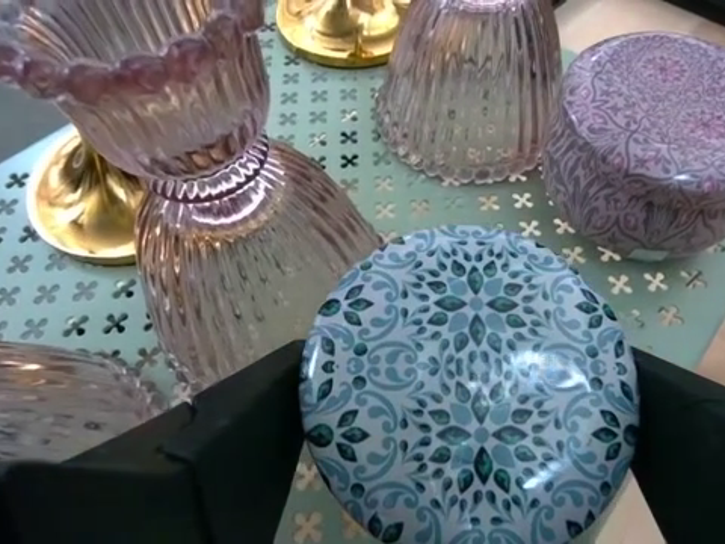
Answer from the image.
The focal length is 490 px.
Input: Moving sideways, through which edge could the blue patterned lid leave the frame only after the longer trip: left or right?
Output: left
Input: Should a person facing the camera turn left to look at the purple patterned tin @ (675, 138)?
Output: yes
